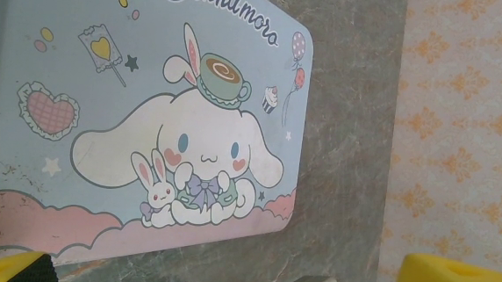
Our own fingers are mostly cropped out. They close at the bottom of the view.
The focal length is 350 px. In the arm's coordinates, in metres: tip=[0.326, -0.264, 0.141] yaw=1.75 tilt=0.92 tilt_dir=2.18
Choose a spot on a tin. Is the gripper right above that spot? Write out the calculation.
Tin: pixel (138, 97)
Going straight down, the gripper lands at: (116, 226)
Offset right in the picture ≈ 0.012 m
Offset up in the picture ≈ 0.048 m
Picture right, in the arm's axes = (cos(yaw), sin(yaw)) = (cos(1.75), sin(1.75)) = (-0.178, 0.984)
Picture up, in the arm's axes = (-sin(yaw), cos(yaw)) = (-0.984, -0.178)
Move = offset right × picture right + offset up × picture up = 0.012 × (-0.178, 0.984) + 0.048 × (-0.984, -0.178) = (-0.049, 0.003) m
Goal = tip + move = (0.326, -0.264) + (-0.049, 0.003) = (0.277, -0.261) m
Distance to move = √((-0.049)² + 0.003²) = 0.049 m
Lined up (within 0.02 m)? 0.049 ≥ 0.02, so no
